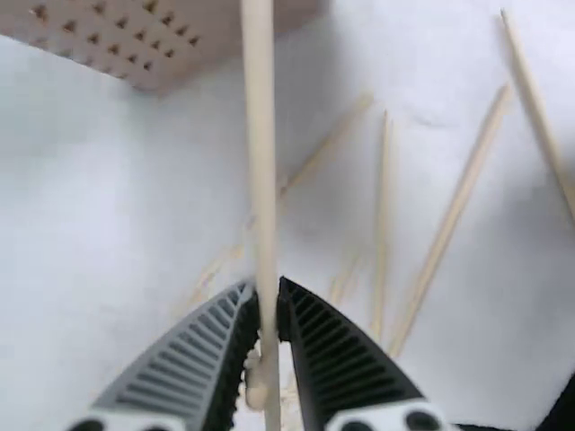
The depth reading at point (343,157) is 10 in.
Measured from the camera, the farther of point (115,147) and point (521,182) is point (115,147).
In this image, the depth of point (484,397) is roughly 10 in.
